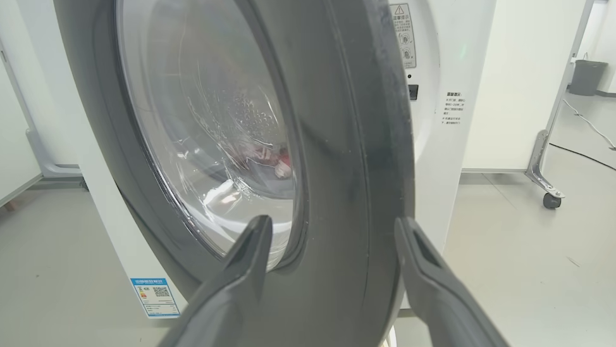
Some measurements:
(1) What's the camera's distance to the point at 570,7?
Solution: 86.6 cm
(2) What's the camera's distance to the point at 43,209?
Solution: 110.8 cm
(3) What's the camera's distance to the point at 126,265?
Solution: 57.0 cm
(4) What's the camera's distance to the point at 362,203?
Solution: 12.4 cm
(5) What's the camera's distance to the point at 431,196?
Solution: 49.2 cm
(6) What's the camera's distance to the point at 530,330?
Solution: 57.7 cm
